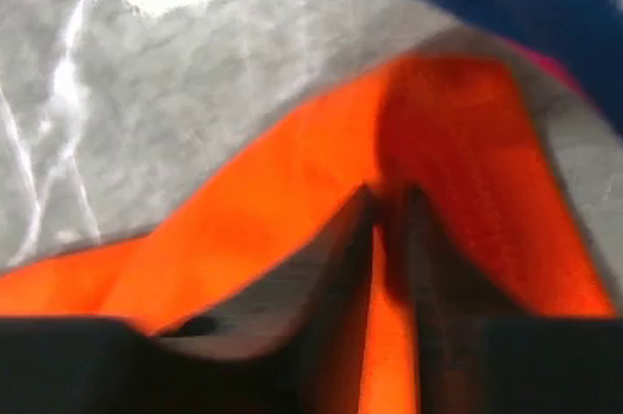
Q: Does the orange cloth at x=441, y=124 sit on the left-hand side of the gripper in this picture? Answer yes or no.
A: no
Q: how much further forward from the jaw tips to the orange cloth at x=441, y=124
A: 0.018 meters
